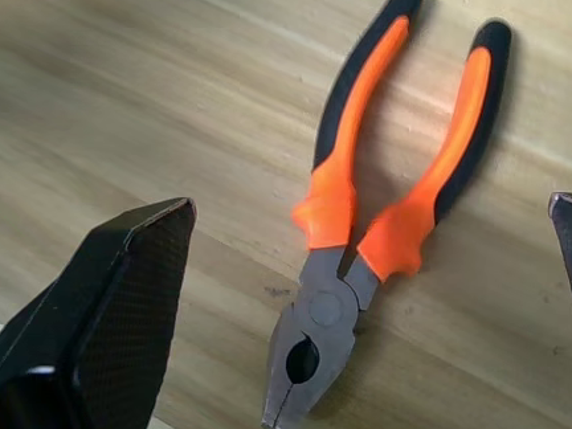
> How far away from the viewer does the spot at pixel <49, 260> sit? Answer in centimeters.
approx. 18.4 centimeters
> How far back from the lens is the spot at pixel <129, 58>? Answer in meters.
approx. 0.201 meters
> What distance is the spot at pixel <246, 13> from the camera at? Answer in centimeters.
approx. 20.5 centimeters
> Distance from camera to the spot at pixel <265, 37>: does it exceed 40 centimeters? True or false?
false
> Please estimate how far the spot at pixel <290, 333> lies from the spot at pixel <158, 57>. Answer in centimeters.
approx. 11.6 centimeters
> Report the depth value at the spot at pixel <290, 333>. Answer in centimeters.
approx. 15.9 centimeters
